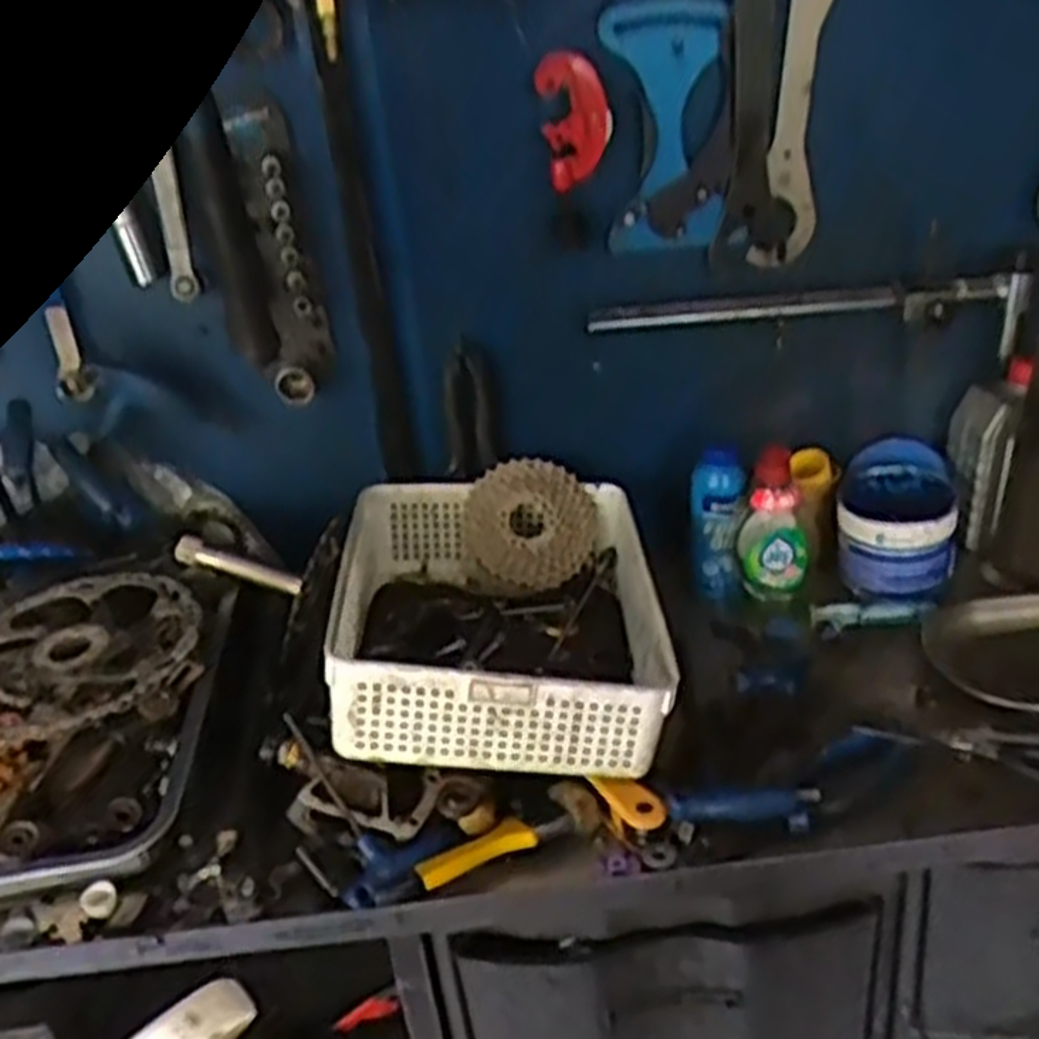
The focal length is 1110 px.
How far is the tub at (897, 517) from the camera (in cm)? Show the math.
Opposite edges: (898, 436), (898, 598)
Real span across the view: about 15.0 cm
Span in pixels = 598 - 436 = 162 px
Distance from the camera = focal length * real span / span in pixels = 1110 * 15.0 / 162 = 102.8 cm
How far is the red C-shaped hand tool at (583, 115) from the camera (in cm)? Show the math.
Opposite edges: (559, 49), (583, 182)
Real span across the view: about 10.9 cm
Span in pixels = sqrt((583 - 559)^2 + (182 - 49)^2) = 135 px
Distance from the camera = focal length * real span / span in pixels = 1110 * 10.9 / 135 = 89.6 cm
